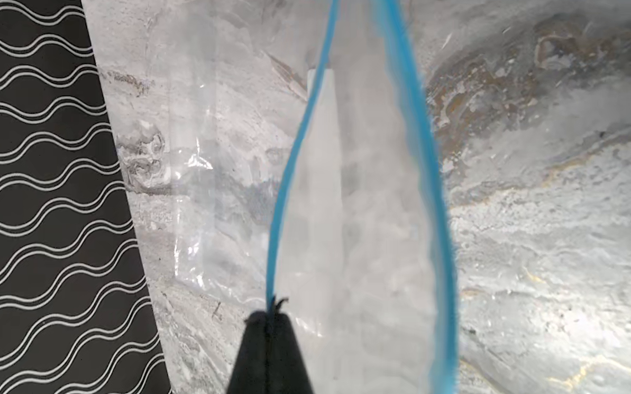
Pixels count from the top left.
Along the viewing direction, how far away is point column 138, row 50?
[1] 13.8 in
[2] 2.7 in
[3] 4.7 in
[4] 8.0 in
[1]
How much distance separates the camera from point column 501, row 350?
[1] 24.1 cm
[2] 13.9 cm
[1]
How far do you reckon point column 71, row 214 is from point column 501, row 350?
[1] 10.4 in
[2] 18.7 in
[2]
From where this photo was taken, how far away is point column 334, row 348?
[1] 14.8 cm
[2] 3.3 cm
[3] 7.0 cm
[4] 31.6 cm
[4]
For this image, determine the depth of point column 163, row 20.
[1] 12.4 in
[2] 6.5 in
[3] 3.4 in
[1]
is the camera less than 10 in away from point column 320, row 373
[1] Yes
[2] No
[2]
